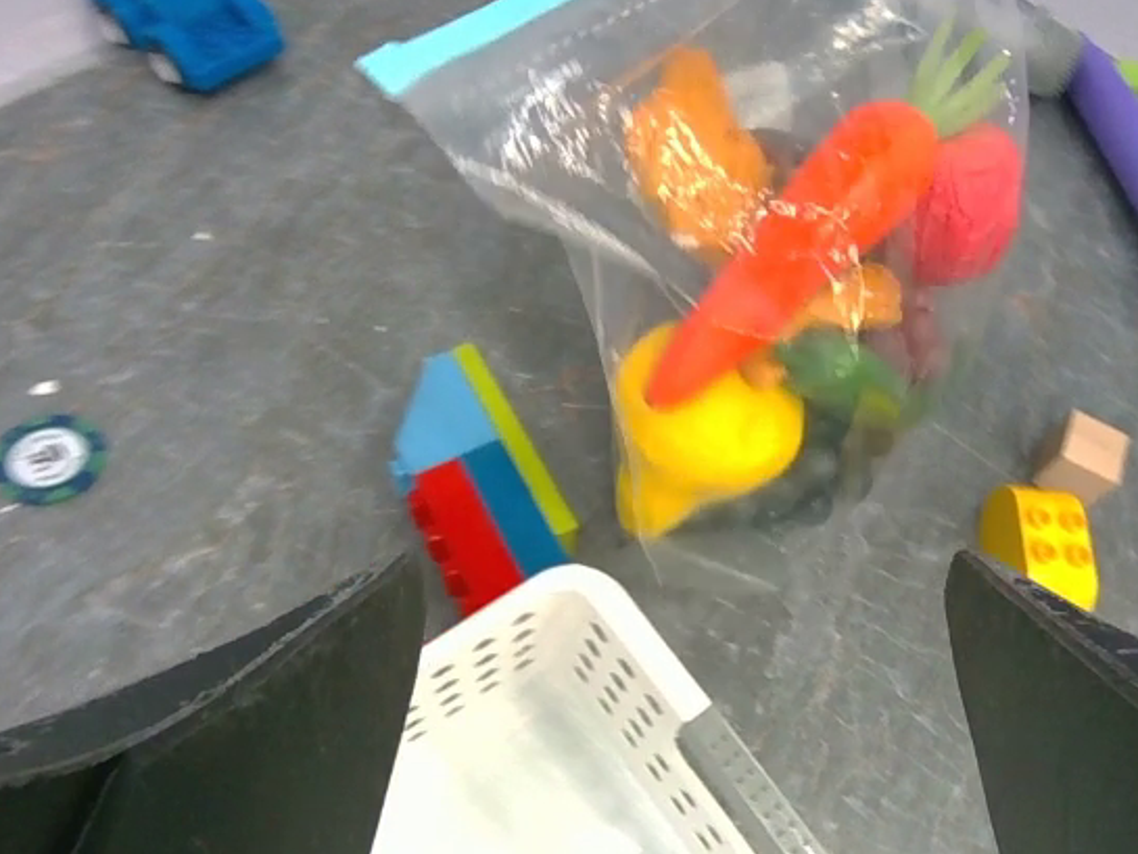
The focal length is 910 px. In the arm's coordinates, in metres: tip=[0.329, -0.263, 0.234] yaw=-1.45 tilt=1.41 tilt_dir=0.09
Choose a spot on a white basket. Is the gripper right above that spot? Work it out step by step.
White basket: at (562, 848)
Going straight down, the gripper lands at: (598, 806)
Error right in the image ≈ -0.013 m
Error up in the image ≈ -0.015 m
Image right, in the arm's axes = (cos(yaw), sin(yaw)) = (cos(-1.45), sin(-1.45)) = (0.121, -0.993)
Image up, in the arm's axes = (-sin(yaw), cos(yaw)) = (0.993, 0.121)
Move = error right × image right + error up × image up = -0.013 × (0.121, -0.993) + (-0.015) × (0.993, 0.121) = (-0.016, 0.011) m
Goal = tip + move = (0.329, -0.263) + (-0.016, 0.011) = (0.313, -0.252) m
Distance to move = √((-0.016)² + 0.011²) = 0.019 m
Lined up (within 0.02 m)? 0.019 < 0.02, so yes
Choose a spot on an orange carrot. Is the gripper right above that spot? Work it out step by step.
Orange carrot: at (857, 184)
Going straight down, the gripper lands at: (598, 806)
Error right in the image ≈ 0.068 m
Error up in the image ≈ 0.173 m
Image right, in the arm's axes = (cos(yaw), sin(yaw)) = (cos(-1.45), sin(-1.45)) = (0.121, -0.993)
Image up, in the arm's axes = (-sin(yaw), cos(yaw)) = (0.993, 0.121)
Move = error right × image right + error up × image up = 0.068 × (0.121, -0.993) + 0.173 × (0.993, 0.121) = (0.180, -0.047) m
Goal = tip + move = (0.329, -0.263) + (0.180, -0.047) = (0.509, -0.310) m
Distance to move = √(0.180² + (-0.047)²) = 0.186 m
Lined up (within 0.02 m)? 0.186 ≥ 0.02, so no
